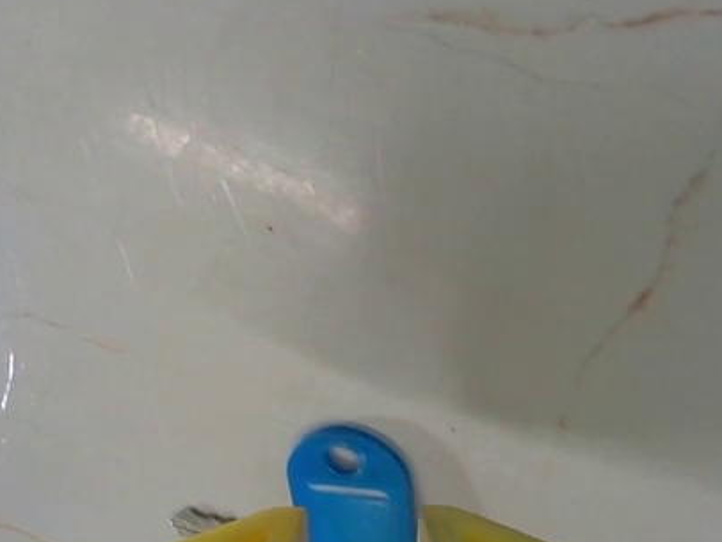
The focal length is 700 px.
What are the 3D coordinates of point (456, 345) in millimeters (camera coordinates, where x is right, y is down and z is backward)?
(14, 11, -102)

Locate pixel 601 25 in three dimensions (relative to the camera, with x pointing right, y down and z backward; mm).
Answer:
(26, -27, -77)

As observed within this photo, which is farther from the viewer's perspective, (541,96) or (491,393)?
(491,393)

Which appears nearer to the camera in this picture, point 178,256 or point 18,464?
point 178,256

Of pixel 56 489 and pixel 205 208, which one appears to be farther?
pixel 56 489

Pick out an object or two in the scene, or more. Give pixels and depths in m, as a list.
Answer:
- blue-headed key [354, 532]: 0.120 m

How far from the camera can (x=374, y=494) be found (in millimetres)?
116

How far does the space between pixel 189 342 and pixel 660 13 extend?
0.274 feet

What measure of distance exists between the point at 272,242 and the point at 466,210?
29mm

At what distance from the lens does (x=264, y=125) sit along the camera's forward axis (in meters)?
0.095

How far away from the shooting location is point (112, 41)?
0.096 m

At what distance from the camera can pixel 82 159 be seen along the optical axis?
106 mm

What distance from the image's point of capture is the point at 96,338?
0.123 meters

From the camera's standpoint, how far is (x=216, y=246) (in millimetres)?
106

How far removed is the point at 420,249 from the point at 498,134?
0.063 ft

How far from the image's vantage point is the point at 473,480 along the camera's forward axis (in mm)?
112

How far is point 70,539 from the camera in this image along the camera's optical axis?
0.156 meters
